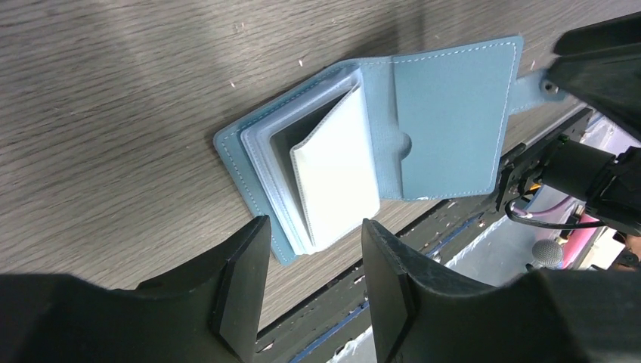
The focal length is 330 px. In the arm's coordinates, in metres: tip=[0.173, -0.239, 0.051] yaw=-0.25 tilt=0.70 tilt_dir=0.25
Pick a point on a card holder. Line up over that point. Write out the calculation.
Card holder: pixel (453, 113)
Going straight down, the gripper lands at: (280, 194)
Offset right in the image: about 0.088 m
Offset up in the image: about 0.035 m
Image right, in the arm's axes = (cos(yaw), sin(yaw)) = (cos(-0.25), sin(-0.25)) = (0.969, -0.247)
Image up, in the arm's axes = (-sin(yaw), cos(yaw)) = (0.247, 0.969)
Move = offset right * image right + offset up * image up = 0.088 * (0.969, -0.247) + 0.035 * (0.247, 0.969) = (0.094, 0.012) m
New position = tip + move = (0.173, -0.239) + (0.094, 0.012) = (0.267, -0.227) m
Distance to move = sqrt(0.094^2 + 0.012^2) = 0.095 m
Already lined up (within 0.02 m)? 0.095 >= 0.02, so no
